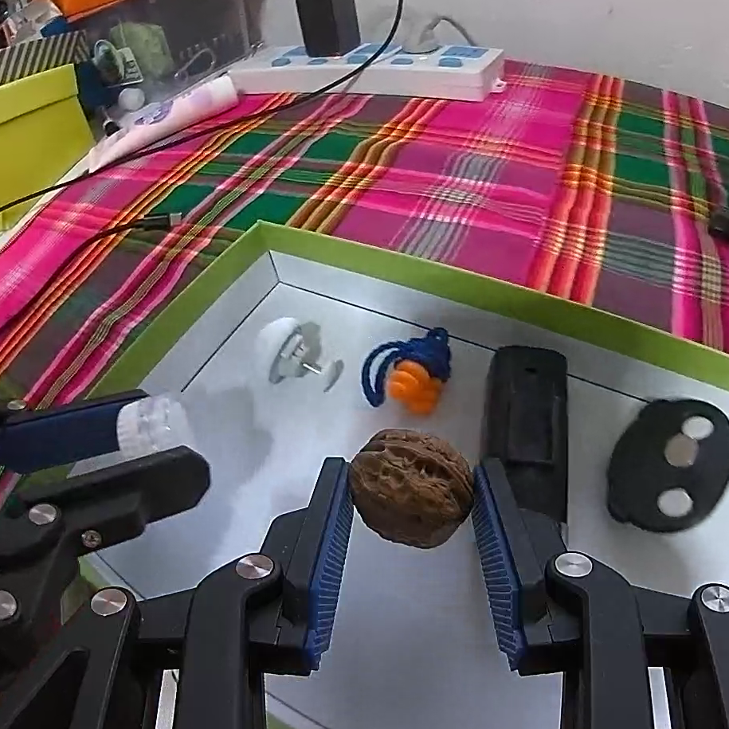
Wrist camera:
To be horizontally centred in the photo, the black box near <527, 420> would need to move left.
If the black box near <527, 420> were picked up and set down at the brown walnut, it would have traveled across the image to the left.
